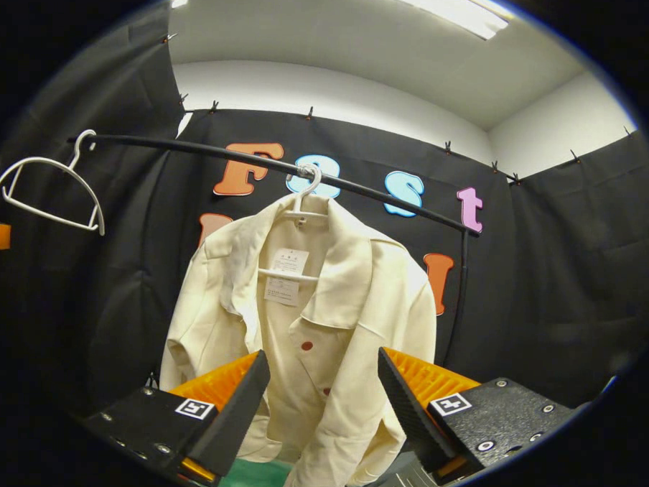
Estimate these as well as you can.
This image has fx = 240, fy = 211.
sensor-to-black rail at pixel (x=360, y=191) distance:
41.0 centimeters
depth to the spot at (x=316, y=335):
29.6 centimeters
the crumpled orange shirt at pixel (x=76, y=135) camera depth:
crumpled orange shirt not found
cream shirt position in the image:
(x=316, y=338)
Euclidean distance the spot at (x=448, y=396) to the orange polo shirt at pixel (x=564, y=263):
not visible
the spot at (x=416, y=341) depth:
23.5 centimeters
